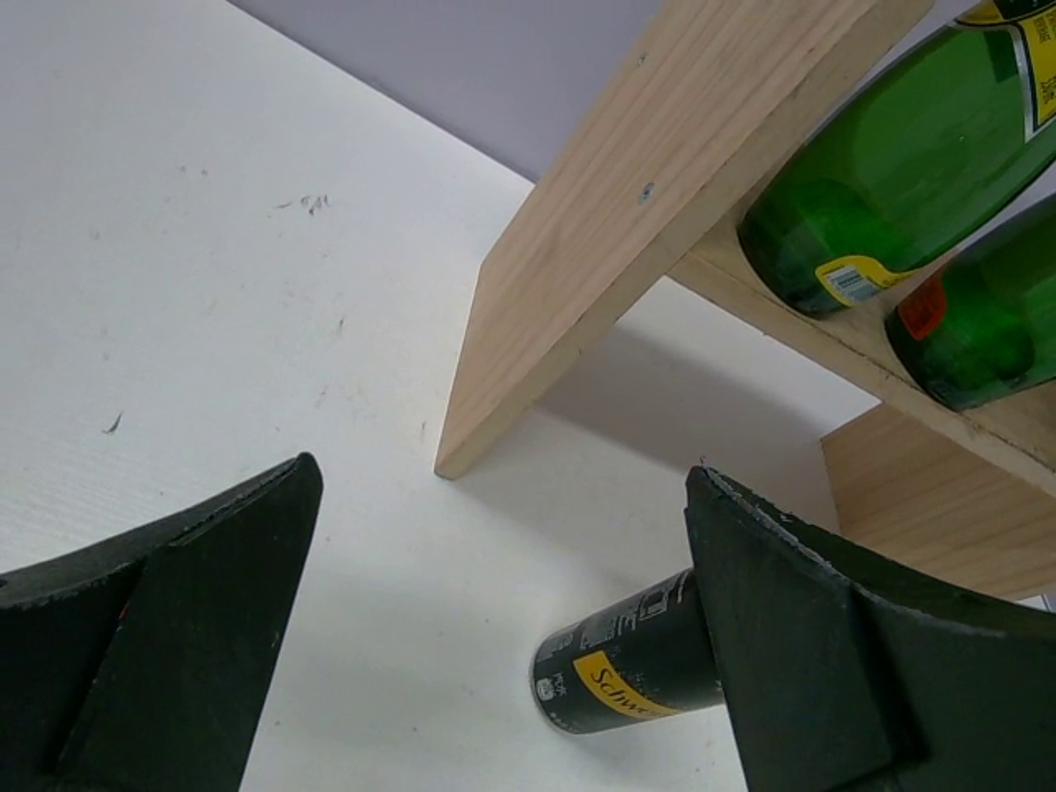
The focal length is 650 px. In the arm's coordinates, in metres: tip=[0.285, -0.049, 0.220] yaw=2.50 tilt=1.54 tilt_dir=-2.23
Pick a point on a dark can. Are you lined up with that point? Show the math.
Dark can: at (636, 664)
Where the gripper would land if lowered straight down: (281, 677)
Gap right in the picture ~ 0.132 m
Gap up in the picture ~ 0.006 m
Picture right, in the arm's axes = (cos(yaw), sin(yaw)) = (cos(2.50), sin(2.50)) = (-0.801, 0.598)
Picture up, in the arm's axes = (-sin(yaw), cos(yaw)) = (-0.598, -0.801)
Move = gap right * picture right + gap up * picture up = 0.132 * (-0.801, 0.598) + 0.006 * (-0.598, -0.801) = (-0.109, 0.074) m
New position = tip + move = (0.285, -0.049) + (-0.109, 0.074) = (0.176, 0.025) m
Distance to move = sqrt((-0.109)**2 + 0.074**2) = 0.132 m
Lined up (within 0.02 m)? 0.132 >= 0.02, so no
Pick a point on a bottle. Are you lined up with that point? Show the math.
Bottle: at (944, 139)
Where the gripper would land if lowered straight down: (281, 677)
Gap right in the picture ~ 0.115 m
Gap up in the picture ~ 0.121 m
Picture right, in the arm's axes = (cos(yaw), sin(yaw)) = (cos(2.50), sin(2.50)) = (-0.801, 0.598)
Picture up, in the arm's axes = (-sin(yaw), cos(yaw)) = (-0.598, -0.801)
Move = gap right * picture right + gap up * picture up = 0.115 * (-0.801, 0.598) + 0.121 * (-0.598, -0.801) = (-0.164, -0.028) m
New position = tip + move = (0.285, -0.049) + (-0.164, -0.028) = (0.121, -0.077) m
Distance to move = sqrt((-0.164)**2 + (-0.028)**2) = 0.166 m
Lined up (within 0.02 m)? 0.166 >= 0.02, so no
